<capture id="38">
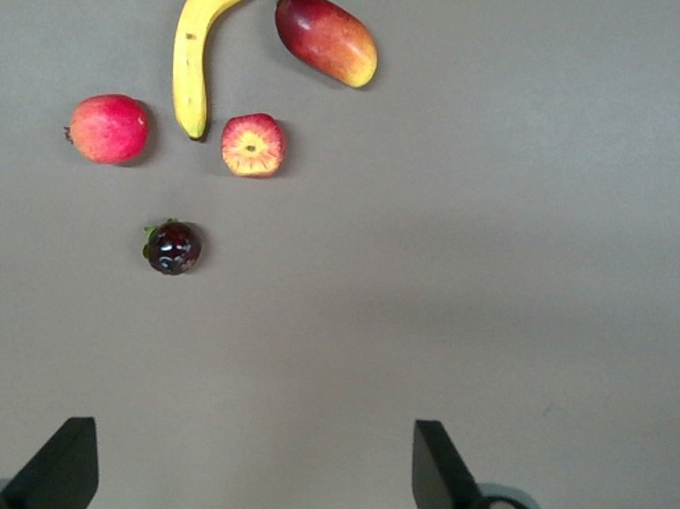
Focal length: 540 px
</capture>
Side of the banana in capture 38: left.
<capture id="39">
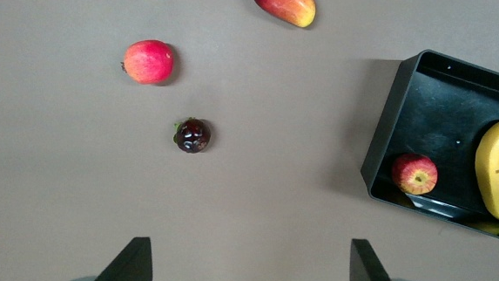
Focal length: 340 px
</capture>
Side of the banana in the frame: right.
